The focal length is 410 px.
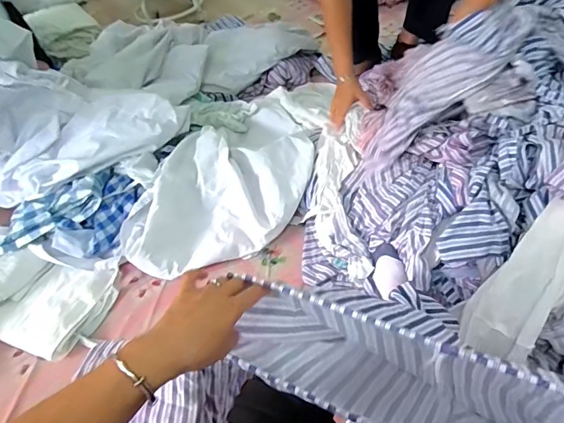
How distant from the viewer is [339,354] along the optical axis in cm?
57.8

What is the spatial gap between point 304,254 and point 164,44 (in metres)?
0.963

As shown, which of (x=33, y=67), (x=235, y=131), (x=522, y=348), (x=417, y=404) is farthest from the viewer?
(x=235, y=131)

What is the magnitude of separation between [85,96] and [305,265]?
2.739 feet

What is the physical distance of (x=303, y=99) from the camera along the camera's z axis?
147.0 cm

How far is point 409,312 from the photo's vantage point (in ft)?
2.153

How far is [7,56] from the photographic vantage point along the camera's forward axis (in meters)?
1.099

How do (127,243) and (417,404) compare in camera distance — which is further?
(127,243)

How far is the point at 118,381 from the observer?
1.207 feet

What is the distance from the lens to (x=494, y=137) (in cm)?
88.8

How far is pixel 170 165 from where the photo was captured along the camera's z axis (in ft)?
3.846

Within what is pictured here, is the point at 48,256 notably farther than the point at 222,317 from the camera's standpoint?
Yes

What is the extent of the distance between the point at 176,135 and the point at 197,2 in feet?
3.370

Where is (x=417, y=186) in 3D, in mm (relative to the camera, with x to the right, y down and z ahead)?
(320, -57, 924)

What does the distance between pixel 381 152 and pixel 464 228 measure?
0.269m

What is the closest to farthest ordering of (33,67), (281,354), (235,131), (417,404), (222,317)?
(222,317) → (281,354) → (417,404) → (33,67) → (235,131)

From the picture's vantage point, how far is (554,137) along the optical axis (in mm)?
804

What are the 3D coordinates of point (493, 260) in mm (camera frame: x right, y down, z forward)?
(440, 101, 800)

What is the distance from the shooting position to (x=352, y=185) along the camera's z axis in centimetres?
100.8

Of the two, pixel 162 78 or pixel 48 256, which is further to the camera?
pixel 162 78

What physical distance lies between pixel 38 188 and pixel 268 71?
83.2 cm

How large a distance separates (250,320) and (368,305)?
20.0 centimetres

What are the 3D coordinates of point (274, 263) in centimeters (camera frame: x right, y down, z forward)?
(-1.4, 13.8, 108.1)
